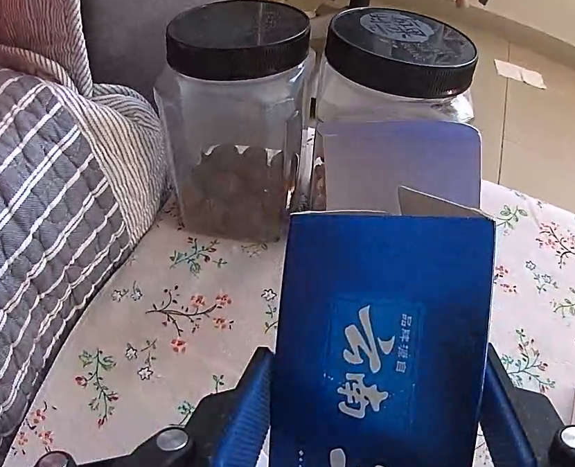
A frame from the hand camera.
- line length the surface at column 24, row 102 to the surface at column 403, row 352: 26.2 centimeters
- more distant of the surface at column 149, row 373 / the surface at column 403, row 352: the surface at column 149, row 373
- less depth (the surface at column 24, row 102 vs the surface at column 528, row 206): the surface at column 24, row 102
